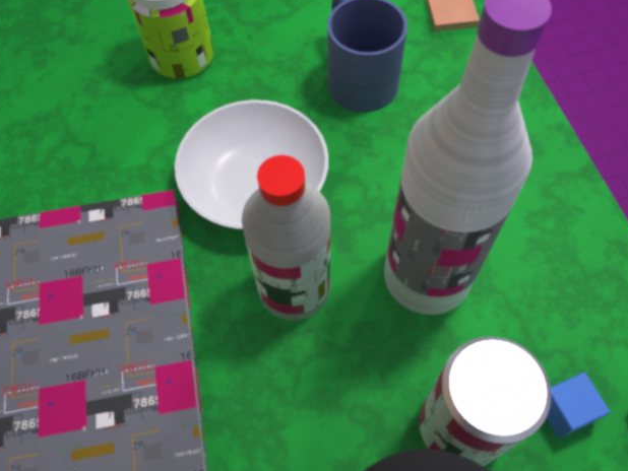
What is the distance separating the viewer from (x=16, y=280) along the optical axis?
1.790ft

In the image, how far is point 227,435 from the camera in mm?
505

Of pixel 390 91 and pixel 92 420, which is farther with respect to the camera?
pixel 390 91

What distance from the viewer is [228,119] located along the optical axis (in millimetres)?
614

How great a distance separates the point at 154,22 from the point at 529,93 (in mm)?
371

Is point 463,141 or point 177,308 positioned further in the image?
point 177,308

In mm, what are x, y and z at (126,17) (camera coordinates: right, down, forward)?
(-206, -239, 712)

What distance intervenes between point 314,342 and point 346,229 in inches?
4.30

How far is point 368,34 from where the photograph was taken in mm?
646

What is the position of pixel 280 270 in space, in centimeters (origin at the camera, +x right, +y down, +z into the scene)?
(-2.3, 2.5, 45.7)

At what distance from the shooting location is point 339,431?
0.505m

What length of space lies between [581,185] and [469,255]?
0.217 meters

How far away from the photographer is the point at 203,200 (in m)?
0.585

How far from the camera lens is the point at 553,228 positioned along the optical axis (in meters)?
0.582

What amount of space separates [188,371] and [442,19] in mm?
446

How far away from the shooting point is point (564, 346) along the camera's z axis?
1.747 feet

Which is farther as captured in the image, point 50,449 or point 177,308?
point 177,308

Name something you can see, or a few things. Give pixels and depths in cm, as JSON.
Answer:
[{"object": "can", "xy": [486, 400], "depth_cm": 39.3}, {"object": "bowl", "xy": [238, 153], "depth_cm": 62.1}, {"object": "mug", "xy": [367, 34], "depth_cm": 64.6}, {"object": "cube", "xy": [574, 405], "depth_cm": 47.8}]
